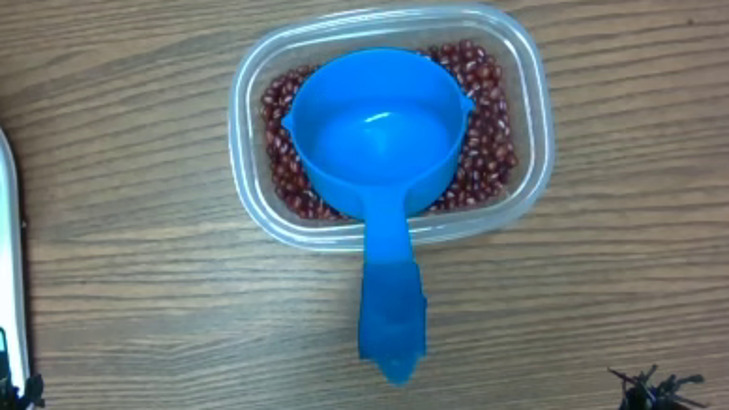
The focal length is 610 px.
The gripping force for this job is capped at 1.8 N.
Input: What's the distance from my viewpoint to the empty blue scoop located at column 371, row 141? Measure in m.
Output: The estimated depth of the empty blue scoop located at column 371, row 141 from the camera is 0.333 m.
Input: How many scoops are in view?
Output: One
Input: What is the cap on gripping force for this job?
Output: The gripping force is capped at 1.8 N.
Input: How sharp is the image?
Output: Slightly soft and low resolution
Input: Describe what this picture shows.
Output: A blue scoop with a handle rests on dark red beans in a clear plastic container on a wood-grain surface.
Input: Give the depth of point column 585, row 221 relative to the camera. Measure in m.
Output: From the viewpoint of this photo, point column 585, row 221 is 0.379 m away.
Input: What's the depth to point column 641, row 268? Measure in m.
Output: The camera depth at point column 641, row 268 is 0.378 m.
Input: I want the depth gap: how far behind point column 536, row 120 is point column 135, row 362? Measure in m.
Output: The additional distance from the camera to point column 135, row 362, beyond point column 536, row 120, is 0.061 m.
